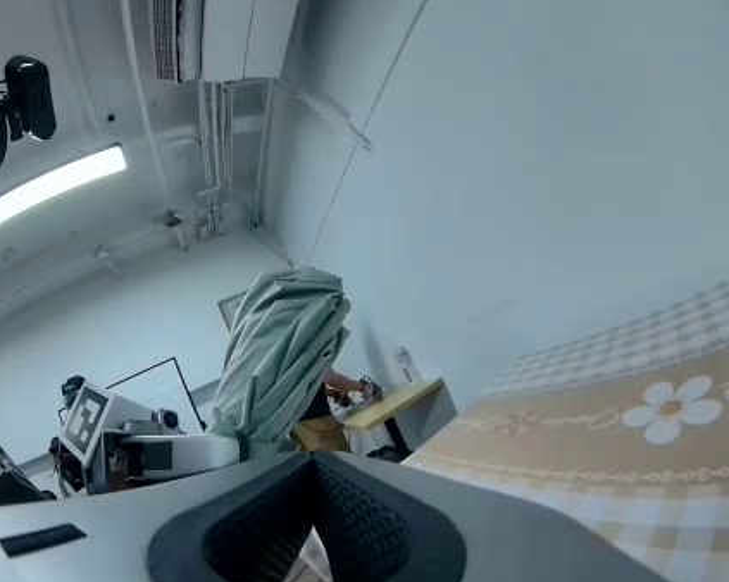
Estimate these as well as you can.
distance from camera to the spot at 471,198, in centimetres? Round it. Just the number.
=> 109
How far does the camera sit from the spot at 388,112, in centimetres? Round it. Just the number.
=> 123
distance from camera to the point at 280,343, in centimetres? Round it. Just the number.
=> 16
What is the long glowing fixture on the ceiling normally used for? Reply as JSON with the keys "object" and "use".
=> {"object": "ceiling light", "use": "lighting up the room"}
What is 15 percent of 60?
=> 15 percent of 60 is 9.
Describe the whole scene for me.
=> The view is a tilted, wide-angle look at a room with pale walls and pipes running along the ceiling. Part of the gripper fills the bottom edge, with a flower-patterned checked covering on the right and a bundle of grey-green material near the middle. Behind the bundle, someone's arm is partly visible by a yellowish tabletop.
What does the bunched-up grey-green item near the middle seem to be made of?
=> Fabric or thin, flexible sheeting
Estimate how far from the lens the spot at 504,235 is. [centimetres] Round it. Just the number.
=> 103
